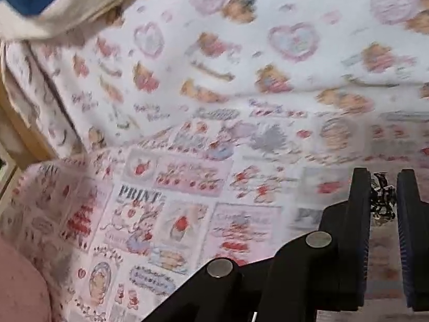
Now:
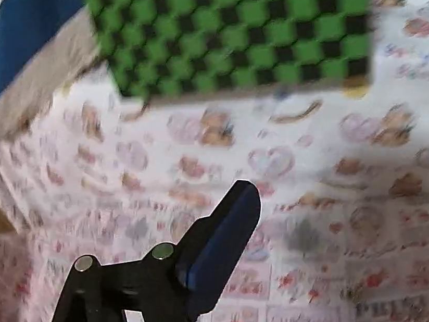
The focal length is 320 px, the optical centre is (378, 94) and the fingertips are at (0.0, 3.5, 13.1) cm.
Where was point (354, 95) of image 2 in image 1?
out of view
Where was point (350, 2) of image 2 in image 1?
out of view
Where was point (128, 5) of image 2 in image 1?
out of view
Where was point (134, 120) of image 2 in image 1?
out of view
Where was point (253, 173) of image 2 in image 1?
out of view
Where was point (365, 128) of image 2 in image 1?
out of view
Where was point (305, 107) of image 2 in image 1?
out of view
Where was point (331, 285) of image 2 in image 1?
out of view
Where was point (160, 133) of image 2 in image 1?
[355, 10]
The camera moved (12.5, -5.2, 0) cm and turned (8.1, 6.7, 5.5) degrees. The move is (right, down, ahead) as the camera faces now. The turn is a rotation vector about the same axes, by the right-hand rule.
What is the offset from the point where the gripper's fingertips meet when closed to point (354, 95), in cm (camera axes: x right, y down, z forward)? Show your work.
In image 1: out of view, so can't triangulate
Estimated depth ≈ 21.2 cm
Right of the camera = (x - centre x) · depth / focal length = (354 - 378) · 21.2 / 320 = -1.6 cm
Down from the camera = (y - centre y) · depth / focal length = (95 - 94) · 21.2 / 320 = 0.1 cm
From the fingertips = (right, down, depth) - fingertips = (-1.6, 0.1, 21.2) - (0.0, 3.5, 13.1) = (-1.6, -3.4, 8.1) cm
Between the fingers? no
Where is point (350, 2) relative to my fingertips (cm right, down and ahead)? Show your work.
In image 1: out of view, so can't triangulate
Estimated depth ≈ 15.7 cm
Right of the camera ≈ -1.4 cm
Down from the camera ≈ -4.7 cm
From the fingertips = (right, down, depth) - fingertips = (-1.4, -4.7, 15.7) - (0.0, 3.5, 13.1) = (-1.4, -8.2, 2.6) cm
Between the fingers? no
